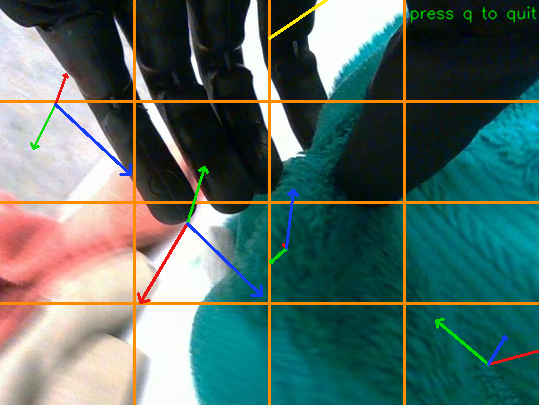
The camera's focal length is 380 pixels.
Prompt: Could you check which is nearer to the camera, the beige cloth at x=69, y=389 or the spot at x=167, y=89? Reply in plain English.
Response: Weighing the beige cloth at x=69, y=389 against the spot at x=167, y=89 for camera distance, the nearer is the spot at x=167, y=89.

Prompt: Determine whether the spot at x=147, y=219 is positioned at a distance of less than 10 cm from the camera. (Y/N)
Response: N

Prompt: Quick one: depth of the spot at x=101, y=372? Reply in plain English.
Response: Looking through the camera, the spot at x=101, y=372 is about 17.4 cm away.

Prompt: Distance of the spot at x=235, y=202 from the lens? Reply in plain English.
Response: The photo places the spot at x=235, y=202 at a depth of 12.1 cm.

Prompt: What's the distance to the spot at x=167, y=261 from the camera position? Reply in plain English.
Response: The spot at x=167, y=261 appears at a camera distance of 23.3 cm.

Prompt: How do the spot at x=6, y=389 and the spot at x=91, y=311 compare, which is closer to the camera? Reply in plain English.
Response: The nearer to the camera, of the spot at x=6, y=389 and the spot at x=91, y=311, is the spot at x=6, y=389.

